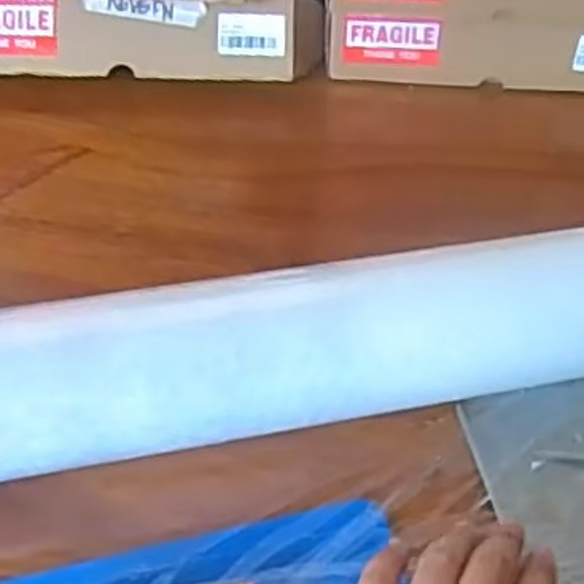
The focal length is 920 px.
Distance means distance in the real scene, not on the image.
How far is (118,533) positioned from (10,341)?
113 mm

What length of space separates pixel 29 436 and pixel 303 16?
1.310 ft

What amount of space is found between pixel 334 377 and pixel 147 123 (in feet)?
0.979

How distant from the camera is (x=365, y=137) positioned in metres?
0.698

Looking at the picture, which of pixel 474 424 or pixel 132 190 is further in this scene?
pixel 132 190

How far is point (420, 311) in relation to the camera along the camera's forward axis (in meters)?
0.465

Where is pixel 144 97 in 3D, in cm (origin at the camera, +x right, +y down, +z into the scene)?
(-11.0, -14.4, 68.7)

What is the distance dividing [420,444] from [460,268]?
10.1cm

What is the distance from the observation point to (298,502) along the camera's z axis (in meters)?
0.479

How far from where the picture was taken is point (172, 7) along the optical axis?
0.689m

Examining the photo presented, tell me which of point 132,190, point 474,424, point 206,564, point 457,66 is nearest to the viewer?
point 206,564

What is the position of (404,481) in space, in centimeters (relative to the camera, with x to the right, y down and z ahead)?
(5.8, 9.7, 47.7)

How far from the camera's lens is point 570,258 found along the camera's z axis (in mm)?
472

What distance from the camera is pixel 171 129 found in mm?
674

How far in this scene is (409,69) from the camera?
2.338 feet

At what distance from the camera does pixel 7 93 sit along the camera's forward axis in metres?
0.688

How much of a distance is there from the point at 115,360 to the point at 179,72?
1.056 feet

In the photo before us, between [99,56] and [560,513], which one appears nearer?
[560,513]

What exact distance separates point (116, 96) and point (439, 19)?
9.75 inches

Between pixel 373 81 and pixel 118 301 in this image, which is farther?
pixel 373 81

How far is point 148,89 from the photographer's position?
2.270ft

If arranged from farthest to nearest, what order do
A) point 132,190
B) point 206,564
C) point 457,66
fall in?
1. point 457,66
2. point 132,190
3. point 206,564

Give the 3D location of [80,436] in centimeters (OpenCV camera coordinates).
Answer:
(-9.9, 6.8, 44.5)
